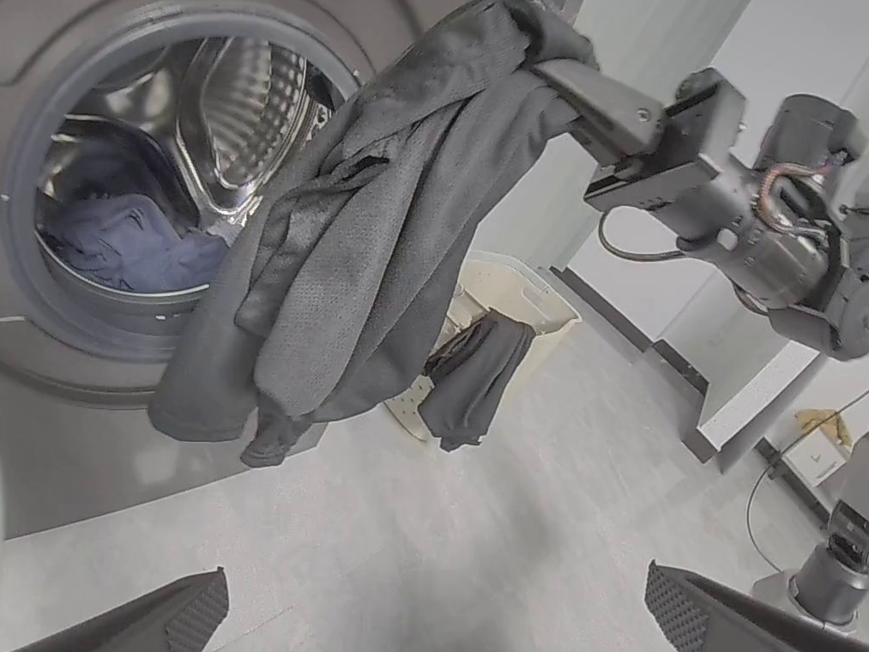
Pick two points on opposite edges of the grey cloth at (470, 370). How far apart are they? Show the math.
Physical size: about 25.8 cm
Edges: (437, 438), (500, 313)
Size in pixels = sqrt((500 - 437)^2 + (438 - 313)^2) = 140 px
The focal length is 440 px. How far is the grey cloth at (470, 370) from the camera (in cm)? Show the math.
Depth = focal length * physical size / size in pixels = 440 * 25.8 / 140 = 81.1 cm
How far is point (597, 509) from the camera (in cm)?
111.0
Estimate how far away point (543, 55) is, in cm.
17.5
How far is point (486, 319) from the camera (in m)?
0.764
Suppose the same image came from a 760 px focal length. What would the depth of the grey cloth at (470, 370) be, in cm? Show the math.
Depth = focal length * physical size / size in pixels = 760 * 25.8 / 140 = 140.1 cm
